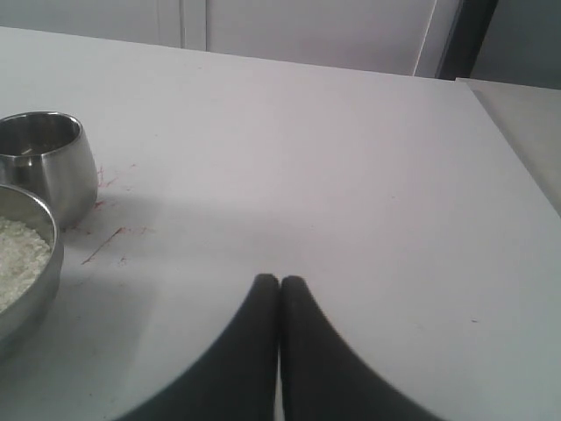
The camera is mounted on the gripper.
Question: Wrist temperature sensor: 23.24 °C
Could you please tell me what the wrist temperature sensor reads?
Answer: The wrist temperature sensor reads 23.24 °C.

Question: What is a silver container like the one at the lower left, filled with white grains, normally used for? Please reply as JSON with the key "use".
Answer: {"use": "holding food or ingredients"}

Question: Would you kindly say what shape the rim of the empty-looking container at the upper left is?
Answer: Round

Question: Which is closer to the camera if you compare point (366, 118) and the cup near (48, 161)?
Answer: cup near (48, 161)

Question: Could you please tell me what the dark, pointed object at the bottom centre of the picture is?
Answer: It appears to be the tips of the gripper's own fingers.

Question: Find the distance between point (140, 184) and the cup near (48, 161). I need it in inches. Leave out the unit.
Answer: 4.5

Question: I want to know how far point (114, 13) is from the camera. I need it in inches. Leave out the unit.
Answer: 36.9

